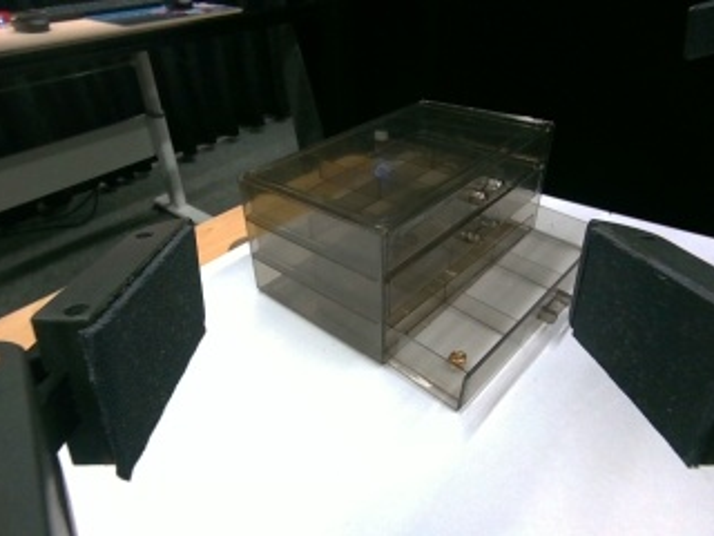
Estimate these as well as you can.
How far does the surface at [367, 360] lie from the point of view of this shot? 337mm
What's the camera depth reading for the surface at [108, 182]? 2124mm
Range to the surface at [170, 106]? 2201mm
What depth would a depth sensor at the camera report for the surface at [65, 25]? 1167mm
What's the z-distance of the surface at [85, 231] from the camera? 1831mm
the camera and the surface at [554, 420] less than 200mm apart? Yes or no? no
